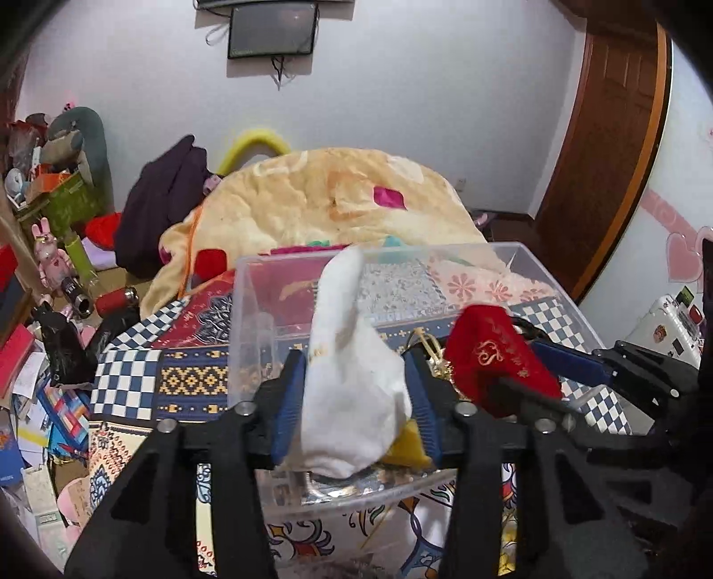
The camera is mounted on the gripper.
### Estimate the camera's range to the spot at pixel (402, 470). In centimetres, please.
15.2 centimetres

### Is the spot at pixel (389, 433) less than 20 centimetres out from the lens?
yes

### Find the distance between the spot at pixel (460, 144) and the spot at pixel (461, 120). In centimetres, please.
16.5 centimetres

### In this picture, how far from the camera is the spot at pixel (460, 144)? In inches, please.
57.9 inches

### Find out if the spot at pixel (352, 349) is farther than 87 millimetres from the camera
yes

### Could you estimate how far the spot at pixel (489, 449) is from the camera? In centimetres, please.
5.8 centimetres

